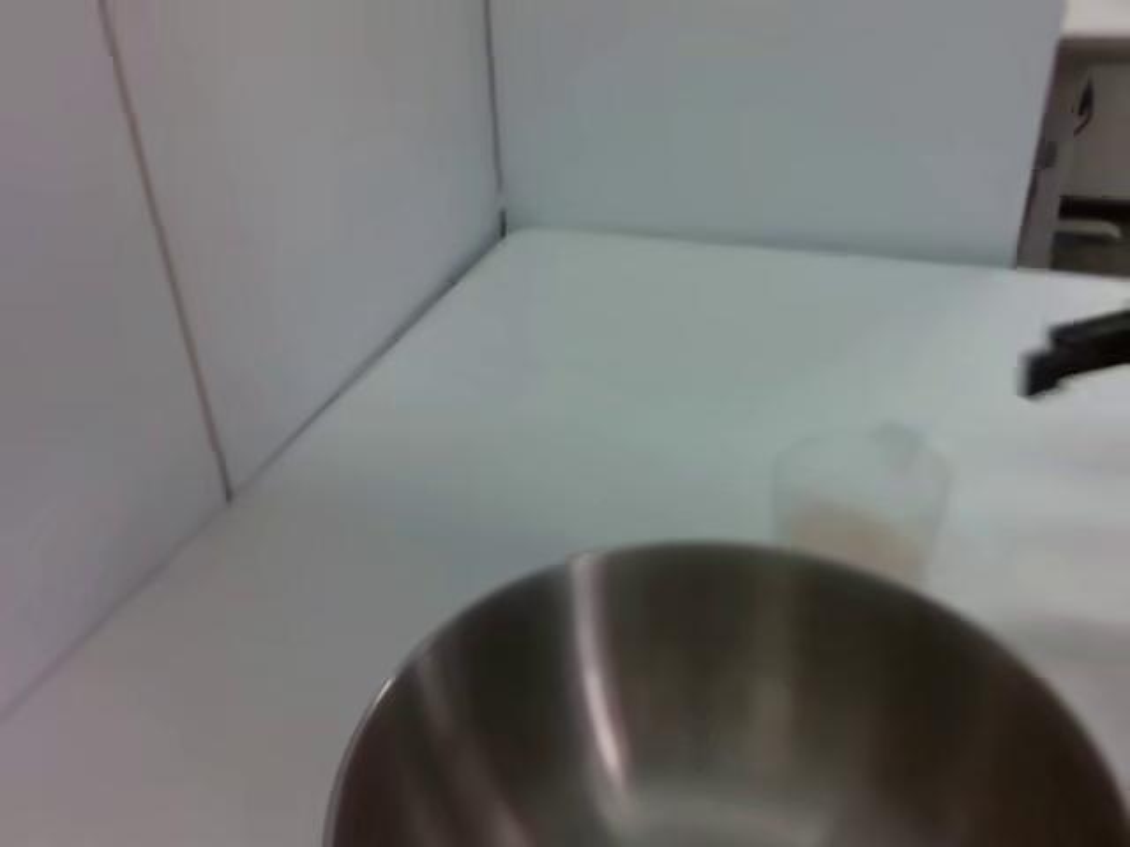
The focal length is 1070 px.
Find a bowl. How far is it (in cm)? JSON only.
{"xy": [677, 696], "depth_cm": 40.2}
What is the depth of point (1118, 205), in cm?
153.8
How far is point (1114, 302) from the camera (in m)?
0.70
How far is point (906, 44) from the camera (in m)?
0.72
